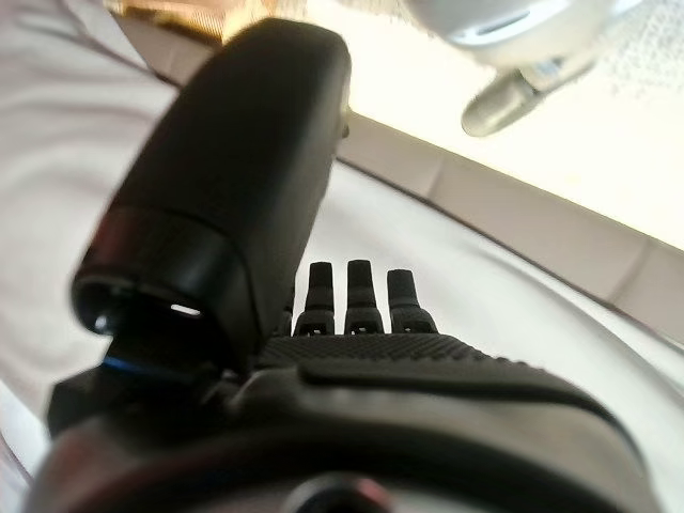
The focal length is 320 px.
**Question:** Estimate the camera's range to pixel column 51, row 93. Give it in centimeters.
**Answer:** 45.5 centimeters.

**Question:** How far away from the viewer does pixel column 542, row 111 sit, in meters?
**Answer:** 0.516 meters.

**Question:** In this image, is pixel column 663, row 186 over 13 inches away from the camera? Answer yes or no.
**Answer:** Yes.

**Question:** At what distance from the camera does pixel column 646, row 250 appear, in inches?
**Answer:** 13.7 inches.

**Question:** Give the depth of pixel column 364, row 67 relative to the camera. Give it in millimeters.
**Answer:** 663 millimeters.

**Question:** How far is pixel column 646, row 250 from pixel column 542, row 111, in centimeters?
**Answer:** 28.0 centimeters.

